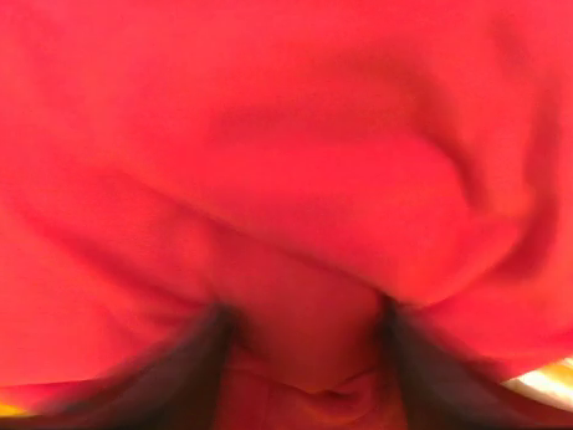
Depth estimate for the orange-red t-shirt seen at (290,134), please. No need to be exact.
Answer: 13cm
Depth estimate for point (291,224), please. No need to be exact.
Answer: 13cm
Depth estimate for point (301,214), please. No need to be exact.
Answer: 13cm
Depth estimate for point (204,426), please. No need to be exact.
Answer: 12cm
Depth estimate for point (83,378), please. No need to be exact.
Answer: 14cm
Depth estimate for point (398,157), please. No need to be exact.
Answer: 13cm
